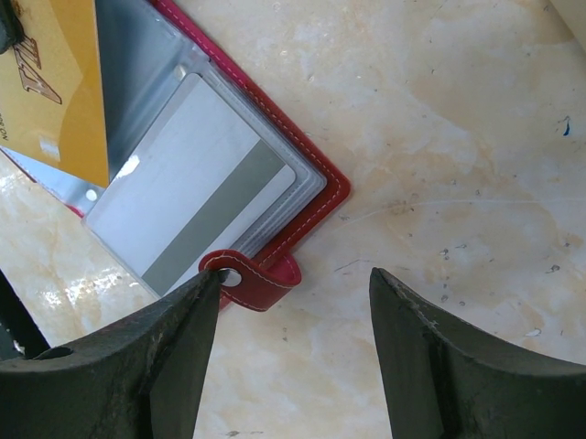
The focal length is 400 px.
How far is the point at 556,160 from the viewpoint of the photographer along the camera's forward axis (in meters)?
0.14

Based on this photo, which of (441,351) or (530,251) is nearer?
(441,351)

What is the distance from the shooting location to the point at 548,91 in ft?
0.43

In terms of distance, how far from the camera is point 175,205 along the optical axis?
161mm

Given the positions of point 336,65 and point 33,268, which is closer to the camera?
point 336,65

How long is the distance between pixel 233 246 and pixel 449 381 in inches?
4.10

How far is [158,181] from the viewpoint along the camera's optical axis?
15.9cm

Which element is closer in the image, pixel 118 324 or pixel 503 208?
pixel 118 324

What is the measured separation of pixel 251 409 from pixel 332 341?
0.215ft

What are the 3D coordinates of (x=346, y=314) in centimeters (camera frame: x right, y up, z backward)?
(2.4, -4.3, -17.7)

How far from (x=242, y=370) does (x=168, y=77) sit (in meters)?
0.14

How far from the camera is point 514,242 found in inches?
5.90

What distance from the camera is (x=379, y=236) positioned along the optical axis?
0.529ft

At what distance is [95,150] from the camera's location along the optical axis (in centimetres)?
15.5

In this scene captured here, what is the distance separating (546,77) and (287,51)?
89mm

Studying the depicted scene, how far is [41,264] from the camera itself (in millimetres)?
208

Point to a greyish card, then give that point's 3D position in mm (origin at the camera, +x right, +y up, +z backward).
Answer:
(190,192), at (-40, 11, -157)

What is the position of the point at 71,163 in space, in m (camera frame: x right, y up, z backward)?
(-0.090, 0.023, -0.163)
